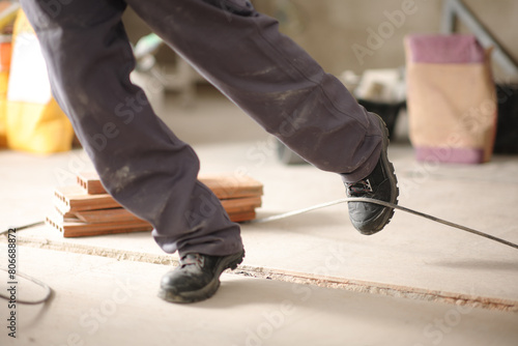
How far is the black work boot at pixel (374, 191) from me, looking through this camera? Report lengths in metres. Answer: 2.236m
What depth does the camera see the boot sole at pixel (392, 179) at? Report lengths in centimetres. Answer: 223.8cm
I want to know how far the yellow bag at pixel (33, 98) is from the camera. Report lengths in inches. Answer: 144.2in
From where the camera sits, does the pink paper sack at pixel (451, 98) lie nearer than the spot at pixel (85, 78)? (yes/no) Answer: no
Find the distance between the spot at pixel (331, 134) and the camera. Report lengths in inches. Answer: 80.5in
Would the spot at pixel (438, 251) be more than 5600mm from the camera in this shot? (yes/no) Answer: no
